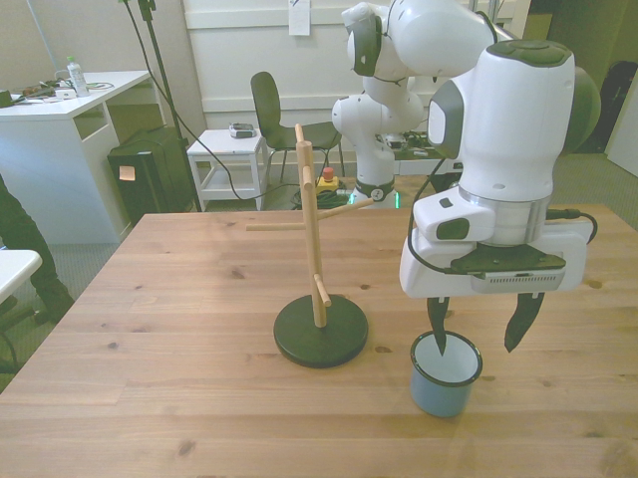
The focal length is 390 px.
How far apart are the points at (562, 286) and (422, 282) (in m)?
0.156
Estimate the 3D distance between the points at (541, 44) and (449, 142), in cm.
11.4
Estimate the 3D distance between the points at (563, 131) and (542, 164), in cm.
3.1
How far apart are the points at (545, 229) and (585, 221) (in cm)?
4.5
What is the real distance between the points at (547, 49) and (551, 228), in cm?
18.0
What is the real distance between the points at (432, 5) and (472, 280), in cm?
39.6
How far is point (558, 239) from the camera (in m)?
0.404
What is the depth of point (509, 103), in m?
0.327
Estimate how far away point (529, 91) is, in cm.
31.8
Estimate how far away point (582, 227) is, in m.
0.412
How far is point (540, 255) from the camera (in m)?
0.416
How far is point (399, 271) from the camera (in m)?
0.452
